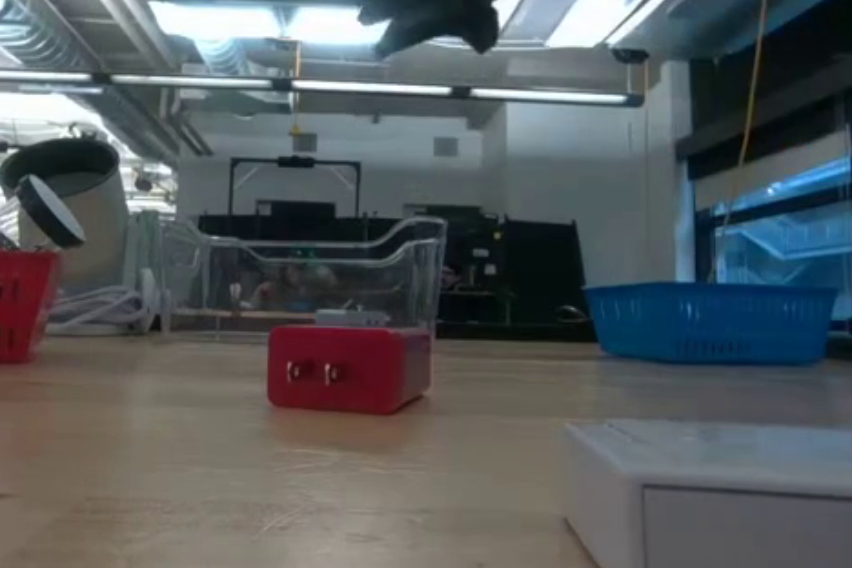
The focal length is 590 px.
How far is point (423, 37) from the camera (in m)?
0.466
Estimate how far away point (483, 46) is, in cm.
50.4
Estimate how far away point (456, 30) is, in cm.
46.2
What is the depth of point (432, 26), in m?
0.466
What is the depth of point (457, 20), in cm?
46.3
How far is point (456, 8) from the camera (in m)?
0.469
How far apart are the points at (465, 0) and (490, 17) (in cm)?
2.9
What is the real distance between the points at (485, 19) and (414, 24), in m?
0.070
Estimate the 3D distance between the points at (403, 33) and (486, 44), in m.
0.083
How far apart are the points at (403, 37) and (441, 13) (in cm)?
3.5
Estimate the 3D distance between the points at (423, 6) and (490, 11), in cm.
5.7
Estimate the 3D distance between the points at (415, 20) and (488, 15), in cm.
6.3
